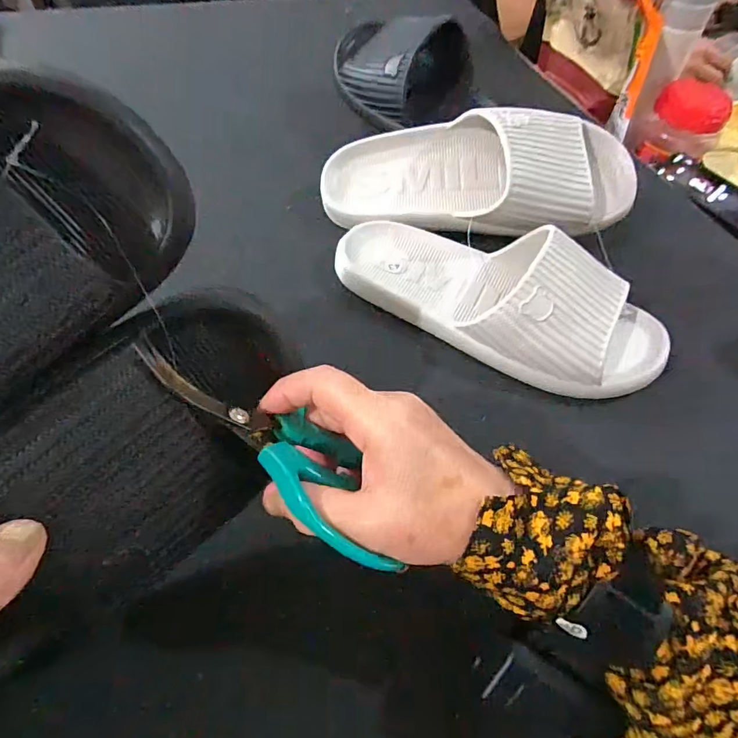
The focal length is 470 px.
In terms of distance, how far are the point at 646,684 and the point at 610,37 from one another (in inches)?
26.79

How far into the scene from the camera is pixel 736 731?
0.195 m

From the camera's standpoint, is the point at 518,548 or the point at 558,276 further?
the point at 558,276

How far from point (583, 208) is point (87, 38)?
638mm

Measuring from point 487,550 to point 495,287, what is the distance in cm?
24.4

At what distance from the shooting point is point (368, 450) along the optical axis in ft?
0.672

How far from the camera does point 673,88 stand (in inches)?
23.57

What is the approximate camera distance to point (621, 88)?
0.590 meters

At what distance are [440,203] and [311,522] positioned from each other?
31.9 centimetres

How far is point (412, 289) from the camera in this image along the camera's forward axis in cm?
38.0

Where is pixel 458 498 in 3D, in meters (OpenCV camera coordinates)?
(0.038, 0.055, 0.198)

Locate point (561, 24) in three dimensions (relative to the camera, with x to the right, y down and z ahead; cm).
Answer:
(26.5, -47.5, 64.2)

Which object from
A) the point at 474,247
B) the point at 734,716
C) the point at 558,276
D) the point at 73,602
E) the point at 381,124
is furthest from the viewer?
the point at 381,124

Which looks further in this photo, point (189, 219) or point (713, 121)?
point (713, 121)

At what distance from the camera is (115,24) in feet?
2.002

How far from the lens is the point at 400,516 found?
19.8 cm

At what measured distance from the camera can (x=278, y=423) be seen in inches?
8.96

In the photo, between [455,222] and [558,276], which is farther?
[455,222]

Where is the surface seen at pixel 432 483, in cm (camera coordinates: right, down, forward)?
(2.7, 4.9, 19.8)

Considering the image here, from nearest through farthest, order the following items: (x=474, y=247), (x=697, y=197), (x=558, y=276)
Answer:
(x=558, y=276) < (x=474, y=247) < (x=697, y=197)

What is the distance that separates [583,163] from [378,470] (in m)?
0.326

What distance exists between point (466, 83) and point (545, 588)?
0.474m

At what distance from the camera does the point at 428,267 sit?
0.394m
